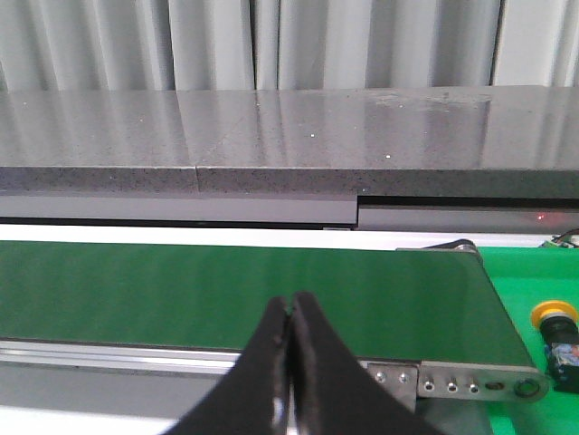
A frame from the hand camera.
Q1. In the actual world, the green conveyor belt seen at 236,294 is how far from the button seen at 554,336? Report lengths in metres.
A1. Just about 0.27 m.

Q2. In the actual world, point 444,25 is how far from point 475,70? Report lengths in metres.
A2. Just about 0.13 m.

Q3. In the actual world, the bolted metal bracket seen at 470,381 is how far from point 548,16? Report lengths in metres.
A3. Just about 1.06 m.

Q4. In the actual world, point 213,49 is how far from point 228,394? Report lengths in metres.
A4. Just about 1.23 m.

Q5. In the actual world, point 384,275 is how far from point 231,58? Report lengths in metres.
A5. Just about 0.94 m.

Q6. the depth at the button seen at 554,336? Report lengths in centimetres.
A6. Around 38 cm.

